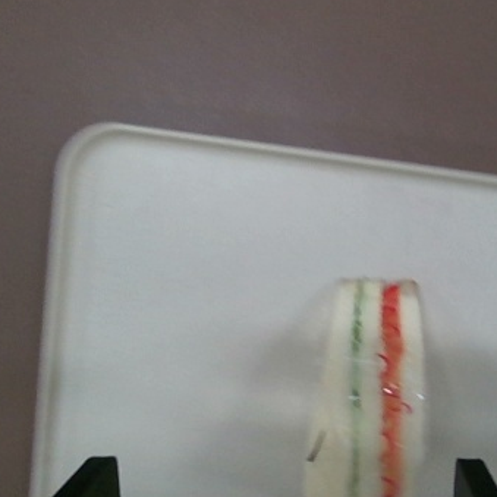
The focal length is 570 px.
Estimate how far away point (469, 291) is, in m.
0.35
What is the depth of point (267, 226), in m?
0.35
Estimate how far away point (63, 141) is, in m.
0.34
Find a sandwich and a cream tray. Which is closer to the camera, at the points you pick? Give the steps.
Sandwich: pixel (373, 400), depth ~ 31.1 cm
Cream tray: pixel (185, 337), depth ~ 35.4 cm
Comparison: 31.1 < 35.4
Closer to the camera: sandwich
